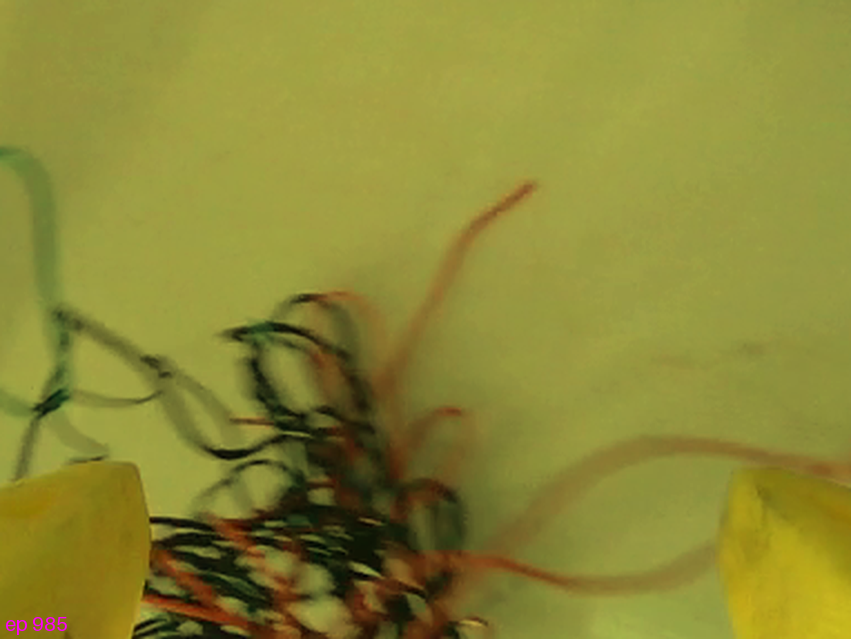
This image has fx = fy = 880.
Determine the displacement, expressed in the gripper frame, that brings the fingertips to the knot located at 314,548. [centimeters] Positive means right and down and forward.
-3, 12, 10
